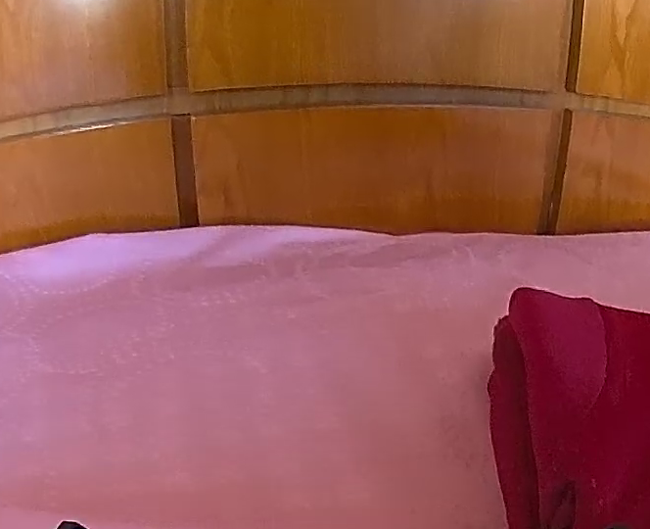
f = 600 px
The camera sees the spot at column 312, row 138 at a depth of 55 centimeters.
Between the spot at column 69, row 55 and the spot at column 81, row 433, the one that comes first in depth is the spot at column 81, row 433.
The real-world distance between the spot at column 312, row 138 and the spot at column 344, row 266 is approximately 14 centimeters.
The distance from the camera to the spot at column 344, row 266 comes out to 49 centimeters.
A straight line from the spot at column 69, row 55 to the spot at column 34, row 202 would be 14 centimeters long.
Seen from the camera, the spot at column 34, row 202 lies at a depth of 53 centimeters.
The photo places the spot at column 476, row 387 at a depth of 34 centimeters.
